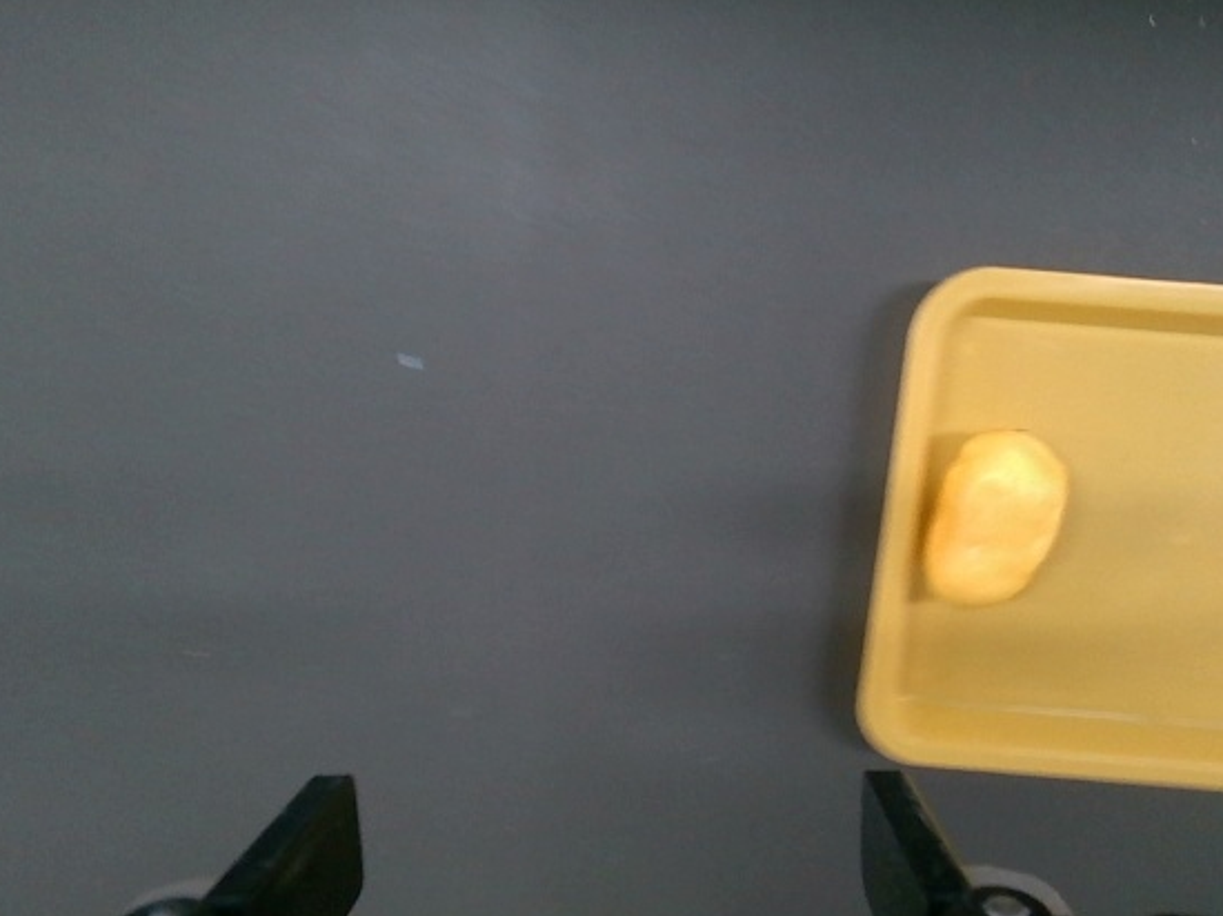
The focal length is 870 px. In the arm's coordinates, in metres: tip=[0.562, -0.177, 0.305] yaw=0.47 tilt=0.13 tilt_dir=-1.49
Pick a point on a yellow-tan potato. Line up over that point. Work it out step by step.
Yellow-tan potato: pixel (995, 528)
Spot straight below the gripper: (675, 500)
Offset right in the picture: about 0.155 m
Offset up in the picture: about -0.005 m
Picture right, in the arm's axes = (cos(yaw), sin(yaw)) = (cos(0.47), sin(0.47)) = (0.892, 0.453)
Picture up, in the arm's axes = (-sin(yaw), cos(yaw)) = (-0.453, 0.892)
Move = offset right * picture right + offset up * picture up = 0.155 * (0.892, 0.453) + (-0.005) * (-0.453, 0.892) = (0.141, 0.066) m
Target = tip + move = (0.562, -0.177) + (0.141, 0.066) = (0.703, -0.111) m
Length of the move = sqrt(0.141^2 + 0.066^2) = 0.156 m
Lined up already (within 0.02 m)? 0.156 >= 0.02, so no
